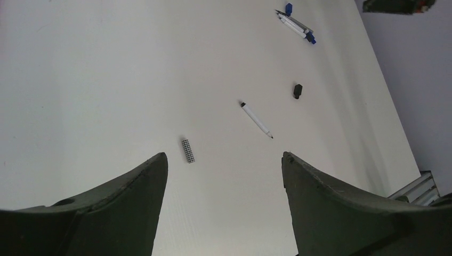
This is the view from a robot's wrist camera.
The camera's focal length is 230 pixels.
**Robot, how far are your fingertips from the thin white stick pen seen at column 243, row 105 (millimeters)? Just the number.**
273

